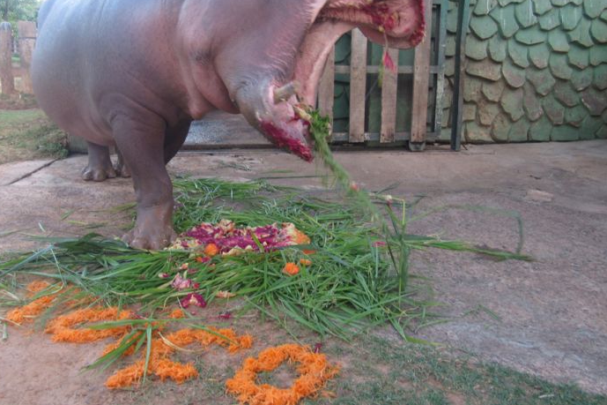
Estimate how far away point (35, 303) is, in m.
1.66
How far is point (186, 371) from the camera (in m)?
1.41
